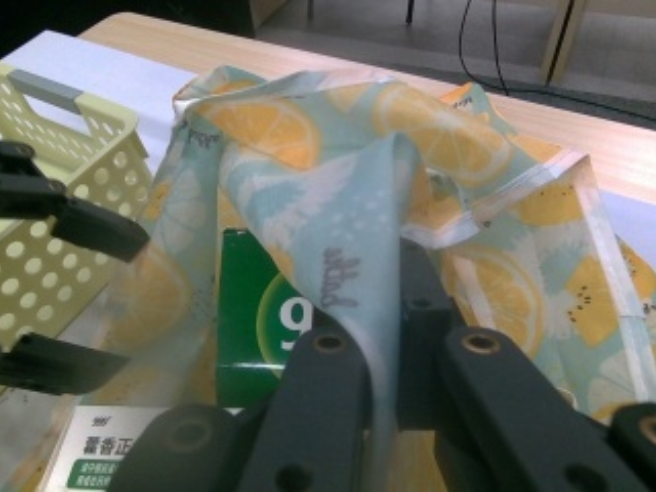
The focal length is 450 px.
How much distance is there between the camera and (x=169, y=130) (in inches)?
15.59

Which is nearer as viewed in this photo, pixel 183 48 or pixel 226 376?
pixel 226 376

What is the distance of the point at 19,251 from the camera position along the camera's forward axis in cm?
23.5

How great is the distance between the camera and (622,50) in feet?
4.777

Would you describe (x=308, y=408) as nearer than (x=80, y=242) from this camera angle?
Yes

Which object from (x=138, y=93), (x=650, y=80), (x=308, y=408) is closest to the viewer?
(x=308, y=408)

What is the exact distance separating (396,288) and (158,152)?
34.4 centimetres

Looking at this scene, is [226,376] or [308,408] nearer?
[308,408]

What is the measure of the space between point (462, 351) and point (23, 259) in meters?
0.246

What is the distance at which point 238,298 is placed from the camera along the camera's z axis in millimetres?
171

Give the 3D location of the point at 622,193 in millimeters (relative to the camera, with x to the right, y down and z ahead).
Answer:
(214, -38, 317)

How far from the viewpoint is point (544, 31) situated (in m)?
1.564

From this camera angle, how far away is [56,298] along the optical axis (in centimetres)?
26.3

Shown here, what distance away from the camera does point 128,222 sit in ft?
0.734

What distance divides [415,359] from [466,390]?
0.055 feet

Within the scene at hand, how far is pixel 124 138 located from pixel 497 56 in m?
1.552

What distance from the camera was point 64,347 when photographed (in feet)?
0.546

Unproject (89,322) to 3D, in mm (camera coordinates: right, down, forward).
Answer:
(-150, 48, 281)

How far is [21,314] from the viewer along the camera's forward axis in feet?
0.810

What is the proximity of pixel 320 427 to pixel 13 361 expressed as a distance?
0.490 feet

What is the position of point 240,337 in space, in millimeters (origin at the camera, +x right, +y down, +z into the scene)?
(-32, 33, 164)

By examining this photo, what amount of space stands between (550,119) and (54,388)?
39.2cm

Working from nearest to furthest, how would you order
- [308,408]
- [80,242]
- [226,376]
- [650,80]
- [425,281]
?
[308,408] < [425,281] < [226,376] < [80,242] < [650,80]
